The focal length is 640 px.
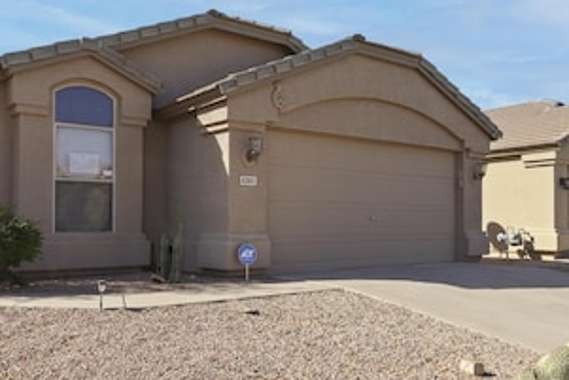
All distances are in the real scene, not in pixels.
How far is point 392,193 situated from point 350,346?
23.5 ft

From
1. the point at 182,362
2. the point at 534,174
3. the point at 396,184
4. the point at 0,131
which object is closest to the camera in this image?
the point at 182,362

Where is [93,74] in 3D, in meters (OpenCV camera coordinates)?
(-3.20, -1.92, 10.49)

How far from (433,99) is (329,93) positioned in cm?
302

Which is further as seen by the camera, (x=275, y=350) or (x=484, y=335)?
(x=484, y=335)

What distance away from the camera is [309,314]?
24.2 ft

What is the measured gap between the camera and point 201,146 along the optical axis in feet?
36.0

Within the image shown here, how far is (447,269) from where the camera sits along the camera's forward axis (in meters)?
12.4

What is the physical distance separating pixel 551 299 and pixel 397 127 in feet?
15.4

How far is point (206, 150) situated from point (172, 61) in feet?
8.86

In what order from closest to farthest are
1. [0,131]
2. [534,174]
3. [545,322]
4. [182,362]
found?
[182,362]
[545,322]
[0,131]
[534,174]

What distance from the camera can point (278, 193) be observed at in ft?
36.7

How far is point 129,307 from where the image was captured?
7228mm

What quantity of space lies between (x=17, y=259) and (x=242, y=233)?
348cm

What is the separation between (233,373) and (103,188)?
628cm

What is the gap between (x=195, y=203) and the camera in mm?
11043

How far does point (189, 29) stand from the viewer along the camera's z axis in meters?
12.6

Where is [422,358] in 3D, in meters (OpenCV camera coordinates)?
(1.27, 1.57, 6.02)

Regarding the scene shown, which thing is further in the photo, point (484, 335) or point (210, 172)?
point (210, 172)

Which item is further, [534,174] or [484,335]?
[534,174]

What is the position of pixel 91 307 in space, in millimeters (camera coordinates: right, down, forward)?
(-2225, 1348, 7145)

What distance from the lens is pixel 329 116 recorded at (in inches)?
466

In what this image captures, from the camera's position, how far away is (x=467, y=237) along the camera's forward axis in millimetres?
14181
